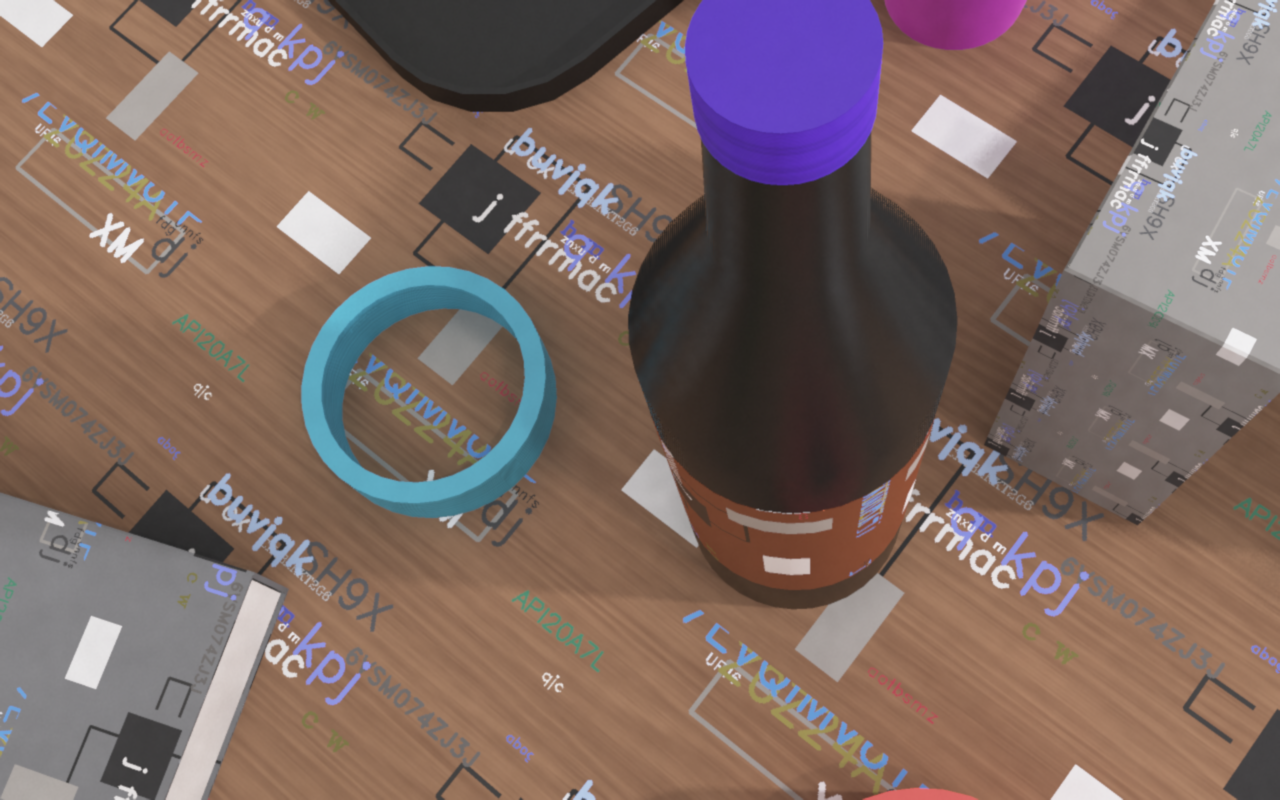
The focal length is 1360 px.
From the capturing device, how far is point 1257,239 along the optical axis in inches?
13.17

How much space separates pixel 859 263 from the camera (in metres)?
0.263

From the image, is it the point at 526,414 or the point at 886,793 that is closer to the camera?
the point at 886,793

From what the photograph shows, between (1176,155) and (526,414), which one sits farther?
(526,414)

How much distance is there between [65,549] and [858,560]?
278mm

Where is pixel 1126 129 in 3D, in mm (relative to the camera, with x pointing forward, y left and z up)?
(521, -186, 104)

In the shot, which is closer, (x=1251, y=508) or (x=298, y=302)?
(x=1251, y=508)

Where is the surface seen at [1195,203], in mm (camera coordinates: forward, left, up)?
(339, -138, 49)

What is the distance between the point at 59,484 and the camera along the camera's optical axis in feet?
1.729

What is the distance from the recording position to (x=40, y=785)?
1.500 feet

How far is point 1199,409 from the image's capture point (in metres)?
0.366

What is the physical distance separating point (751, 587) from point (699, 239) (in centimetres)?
20.9

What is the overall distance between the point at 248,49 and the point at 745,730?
1.146 feet

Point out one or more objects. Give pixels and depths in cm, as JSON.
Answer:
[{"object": "bottle", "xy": [791, 309], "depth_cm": 26.4}]

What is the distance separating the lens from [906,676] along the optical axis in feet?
1.538

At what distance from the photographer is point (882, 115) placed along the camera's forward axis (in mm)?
535

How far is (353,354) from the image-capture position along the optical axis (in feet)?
1.718

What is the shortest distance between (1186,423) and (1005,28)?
219 mm
